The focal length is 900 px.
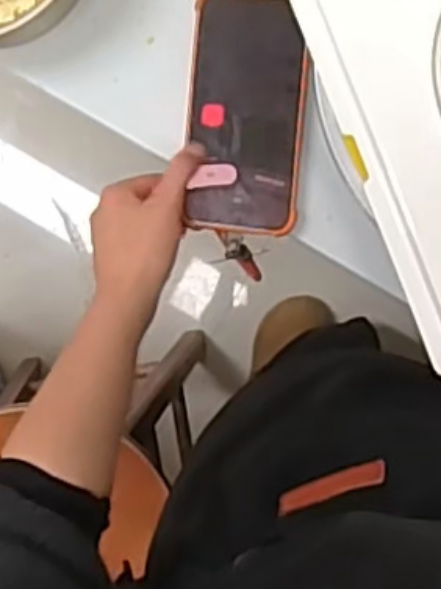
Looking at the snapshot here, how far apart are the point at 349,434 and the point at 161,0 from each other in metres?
0.323

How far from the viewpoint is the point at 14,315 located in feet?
4.968

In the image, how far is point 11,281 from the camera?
1509 millimetres

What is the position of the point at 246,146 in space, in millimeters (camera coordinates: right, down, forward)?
(18, -102, 610)

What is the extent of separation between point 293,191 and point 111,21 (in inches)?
7.01

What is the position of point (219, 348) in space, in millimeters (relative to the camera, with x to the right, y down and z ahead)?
(-2, 85, 1462)

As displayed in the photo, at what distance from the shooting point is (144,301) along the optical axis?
1.839 feet

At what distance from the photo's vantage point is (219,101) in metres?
0.611

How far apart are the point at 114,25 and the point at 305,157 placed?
0.542ft

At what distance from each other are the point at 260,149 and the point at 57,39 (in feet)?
0.546

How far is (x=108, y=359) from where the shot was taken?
0.522m

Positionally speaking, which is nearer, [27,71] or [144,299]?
[144,299]

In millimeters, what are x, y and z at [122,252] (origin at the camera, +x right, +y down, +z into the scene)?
(-62, -27, 568)

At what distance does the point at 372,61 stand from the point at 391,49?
1.3 cm

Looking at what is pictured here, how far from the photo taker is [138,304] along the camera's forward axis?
55.5 cm

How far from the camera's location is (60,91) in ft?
2.053

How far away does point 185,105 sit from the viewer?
61.1 cm

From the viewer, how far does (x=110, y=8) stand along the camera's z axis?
0.622 meters

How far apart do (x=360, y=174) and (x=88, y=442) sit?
0.209 metres
